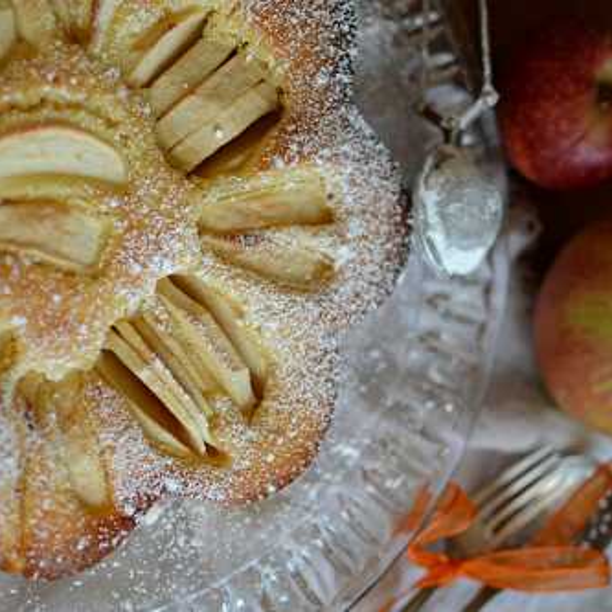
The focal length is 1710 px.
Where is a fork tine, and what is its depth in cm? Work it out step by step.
Position in the image: (517, 487)
Edge pixels: (478, 519), (559, 456)
Apparent size = √((559 - 478)² + (519 - 456)²) = 103 px
True size ≈ 4.3 cm
Depth = focal length × true size / apparent size = 1710 × 4.3 / 103 = 71.4 cm
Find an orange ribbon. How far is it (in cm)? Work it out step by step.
Position in the image: (498, 563)
Edge pixels: (403, 528), (609, 583)
Apparent size = √((609 - 403)² + (583 - 528)²) = 213 px
True size ≈ 8.8 cm
Depth = focal length × true size / apparent size = 1710 × 8.8 / 213 = 70.6 cm
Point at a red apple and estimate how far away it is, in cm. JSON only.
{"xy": [581, 107], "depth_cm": 67.4}
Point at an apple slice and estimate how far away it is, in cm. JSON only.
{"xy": [39, 158], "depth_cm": 56.3}
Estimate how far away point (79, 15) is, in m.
0.574
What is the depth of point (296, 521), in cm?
66.7
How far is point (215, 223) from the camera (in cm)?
59.3
